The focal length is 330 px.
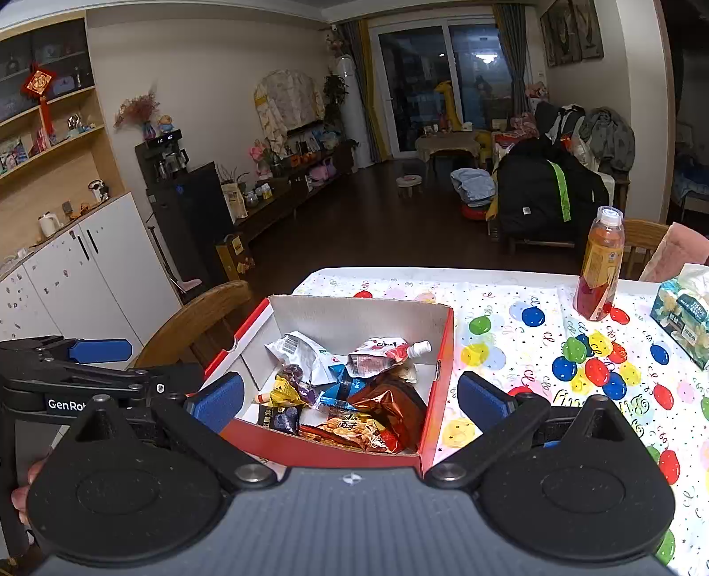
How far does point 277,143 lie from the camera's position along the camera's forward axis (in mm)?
3206

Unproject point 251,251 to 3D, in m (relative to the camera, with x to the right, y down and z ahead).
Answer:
(-0.895, -0.320, 2.792)

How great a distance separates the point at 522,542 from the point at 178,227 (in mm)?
2453

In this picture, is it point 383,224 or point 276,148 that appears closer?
point 383,224

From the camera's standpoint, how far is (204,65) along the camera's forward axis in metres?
2.25

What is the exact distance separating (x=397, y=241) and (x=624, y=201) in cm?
166.1

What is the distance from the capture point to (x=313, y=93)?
12.212 feet

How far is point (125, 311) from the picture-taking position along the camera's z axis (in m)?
1.63

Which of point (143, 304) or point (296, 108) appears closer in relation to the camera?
point (143, 304)

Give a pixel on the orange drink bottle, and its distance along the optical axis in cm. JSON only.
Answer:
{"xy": [599, 266], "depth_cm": 41.2}

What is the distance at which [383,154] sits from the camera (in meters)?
4.70

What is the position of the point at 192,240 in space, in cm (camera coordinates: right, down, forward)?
(-113.2, -33.4, 211.4)

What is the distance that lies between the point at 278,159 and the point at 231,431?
10.869ft

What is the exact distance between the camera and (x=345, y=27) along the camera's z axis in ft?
12.38

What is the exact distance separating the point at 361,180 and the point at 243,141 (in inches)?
66.26

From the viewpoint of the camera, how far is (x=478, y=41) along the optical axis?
11.256 feet

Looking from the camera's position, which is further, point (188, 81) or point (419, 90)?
point (419, 90)

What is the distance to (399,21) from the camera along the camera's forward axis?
3.60 meters
